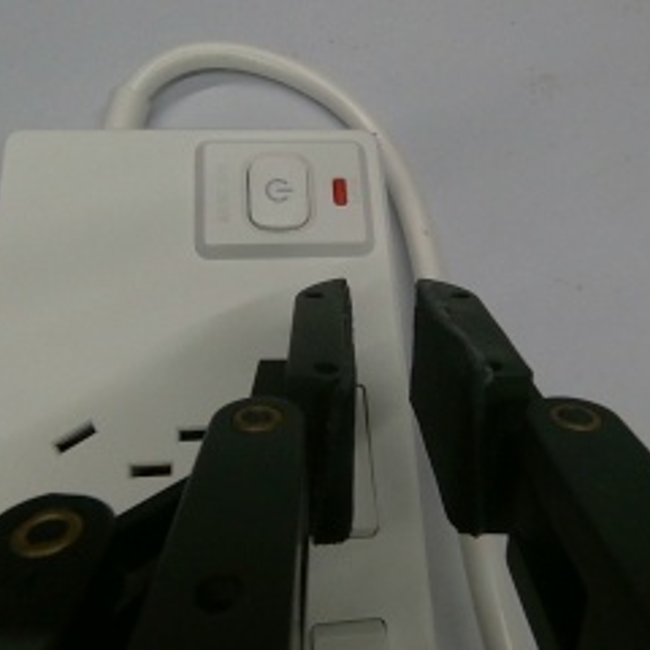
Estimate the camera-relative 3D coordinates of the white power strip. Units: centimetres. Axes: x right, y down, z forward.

(-3.7, -2.1, 12.7)

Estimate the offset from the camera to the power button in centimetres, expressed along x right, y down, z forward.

(-1.4, -3.5, 13.1)

